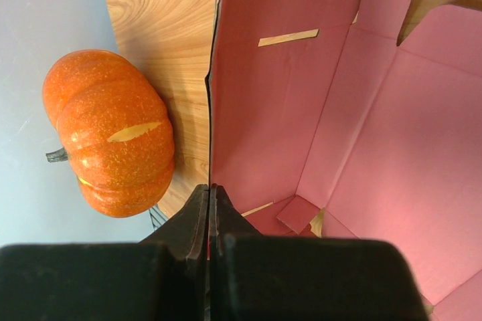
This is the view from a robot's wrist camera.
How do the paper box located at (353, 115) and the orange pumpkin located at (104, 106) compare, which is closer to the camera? The paper box
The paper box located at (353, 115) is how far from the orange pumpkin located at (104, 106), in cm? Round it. 24 centimetres
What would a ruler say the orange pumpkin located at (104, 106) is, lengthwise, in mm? 206 millimetres
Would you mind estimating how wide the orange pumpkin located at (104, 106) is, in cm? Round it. 13 centimetres
